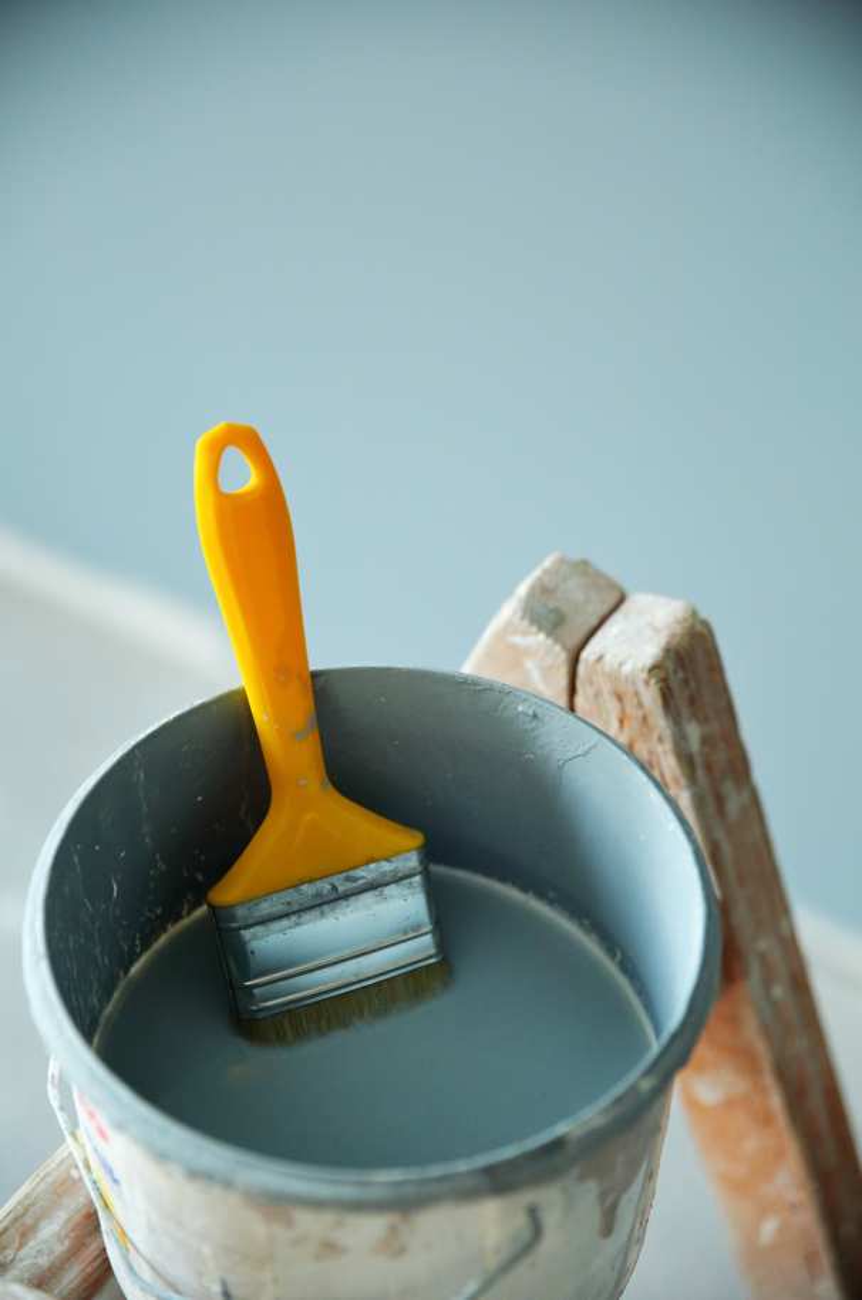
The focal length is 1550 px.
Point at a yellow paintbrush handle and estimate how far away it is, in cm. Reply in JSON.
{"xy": [276, 680], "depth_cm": 52.4}
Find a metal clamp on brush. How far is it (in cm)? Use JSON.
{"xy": [329, 935], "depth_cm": 55.6}
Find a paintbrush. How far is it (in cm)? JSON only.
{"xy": [310, 842], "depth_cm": 55.3}
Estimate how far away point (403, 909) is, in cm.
56.1
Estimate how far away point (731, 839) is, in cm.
68.1
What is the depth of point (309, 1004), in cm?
55.5
